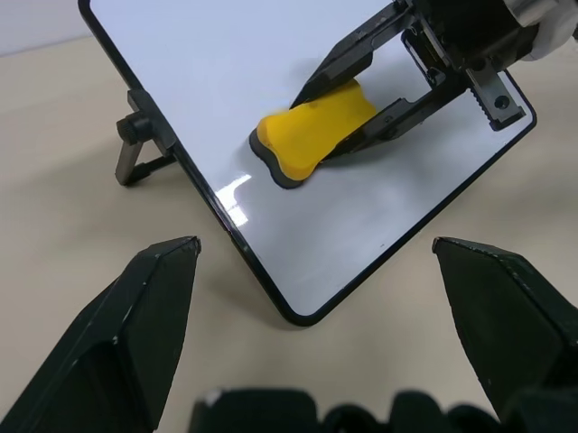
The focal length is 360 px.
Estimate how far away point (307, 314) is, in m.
0.17
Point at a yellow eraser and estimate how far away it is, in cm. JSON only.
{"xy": [293, 139], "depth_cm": 17.0}
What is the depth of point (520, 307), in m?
0.07
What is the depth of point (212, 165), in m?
0.17
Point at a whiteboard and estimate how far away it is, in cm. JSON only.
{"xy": [179, 56], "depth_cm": 18.0}
